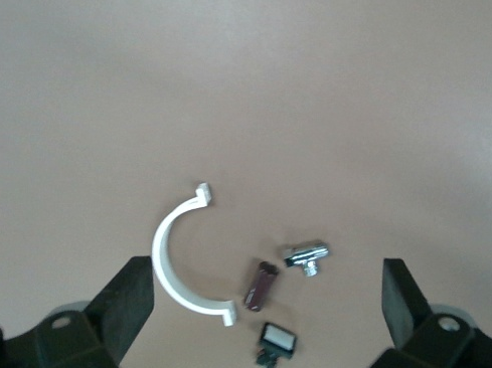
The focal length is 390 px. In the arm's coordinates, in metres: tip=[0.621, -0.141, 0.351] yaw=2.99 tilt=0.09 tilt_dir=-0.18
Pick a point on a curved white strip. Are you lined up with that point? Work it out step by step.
Curved white strip: at (178, 290)
Spot straight below the gripper: (309, 156)
Offset right in the image ~ -0.187 m
Offset up in the image ~ -0.187 m
Image right, in the arm's axes = (cos(yaw), sin(yaw)) = (cos(2.99), sin(2.99)) = (-0.989, 0.151)
Image up, in the arm's axes = (-sin(yaw), cos(yaw)) = (-0.151, -0.989)
Move = offset right * image right + offset up * image up = -0.187 * (-0.989, 0.151) + (-0.187) * (-0.151, -0.989) = (0.213, 0.157) m
Target = tip + move = (0.621, -0.141) + (0.213, 0.157) = (0.834, 0.016) m
Distance to move = sqrt(0.213**2 + 0.157**2) = 0.265 m
Lined up (within 0.02 m)? 0.265 >= 0.02, so no
